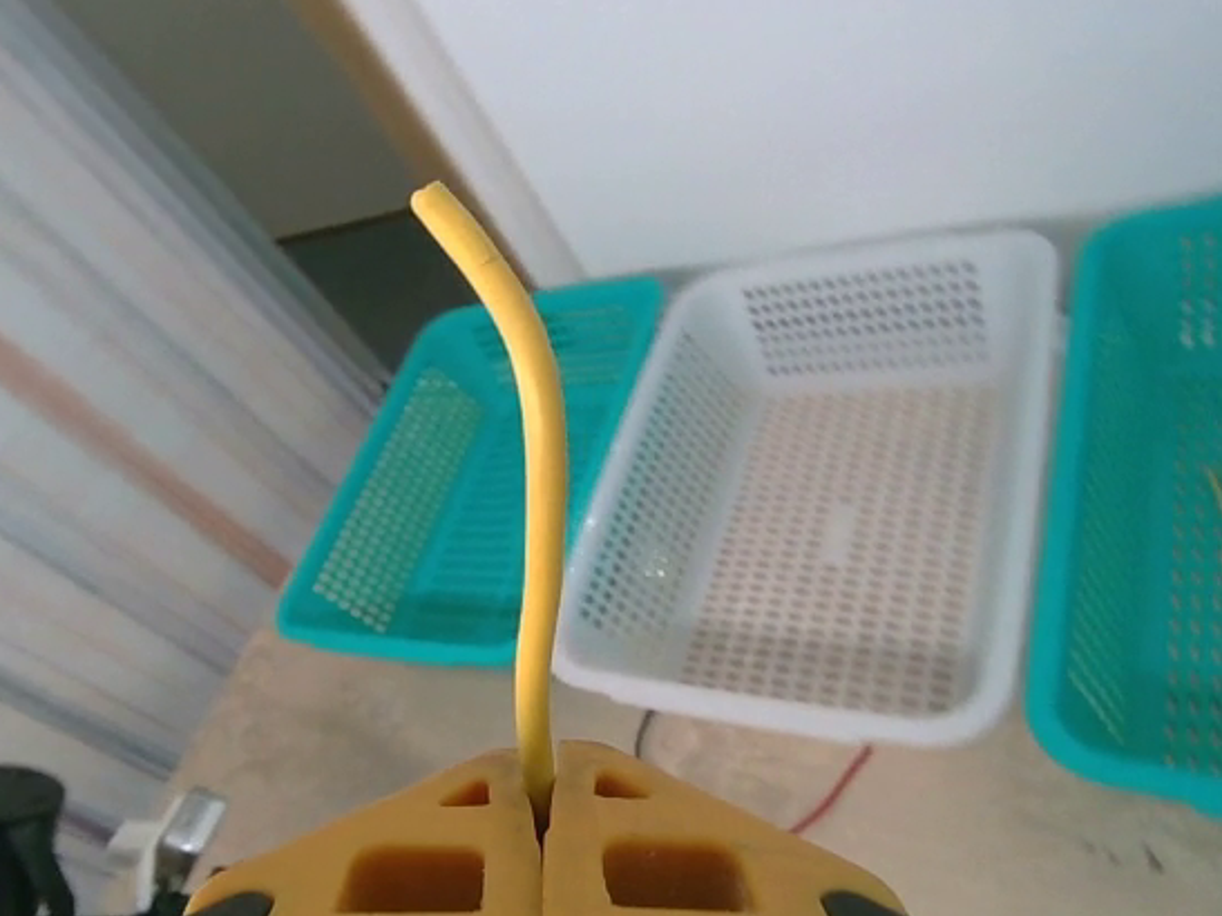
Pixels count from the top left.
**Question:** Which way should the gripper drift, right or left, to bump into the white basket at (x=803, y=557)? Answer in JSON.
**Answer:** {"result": "right"}

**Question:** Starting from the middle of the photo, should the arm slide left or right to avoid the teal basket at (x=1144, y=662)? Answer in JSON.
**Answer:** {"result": "left"}

